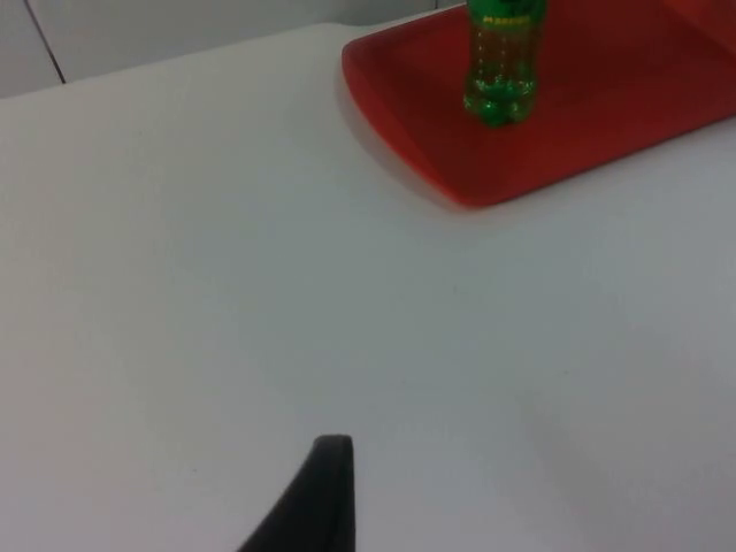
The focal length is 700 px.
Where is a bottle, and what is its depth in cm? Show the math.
Pixel: (504, 25)
Edges: (470, 62), (534, 63)
Apparent size = √((534 - 470)² + (63 - 62)²) = 64 px
Actual size ≈ 5.2 cm
Distance from the camera = focal length · actual size / apparent size = 700 · 5.2 / 64 = 56.9 cm
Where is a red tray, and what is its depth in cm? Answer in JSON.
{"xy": [633, 77], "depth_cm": 64.9}
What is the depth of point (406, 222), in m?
0.553
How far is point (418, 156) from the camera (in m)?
0.574
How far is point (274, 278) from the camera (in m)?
0.524
